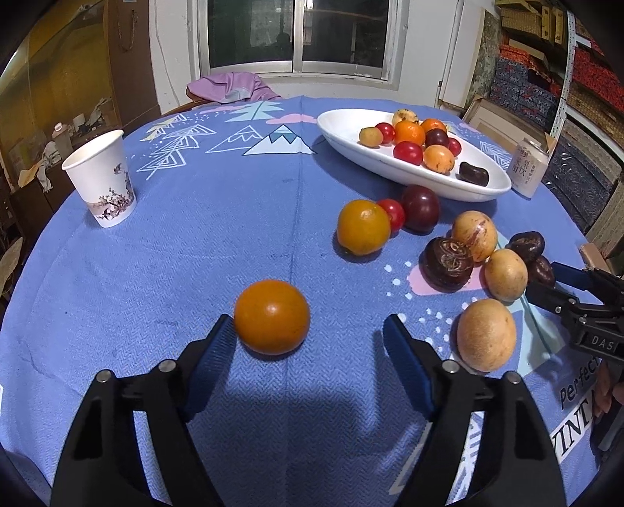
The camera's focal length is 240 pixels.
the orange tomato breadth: 37 millimeters
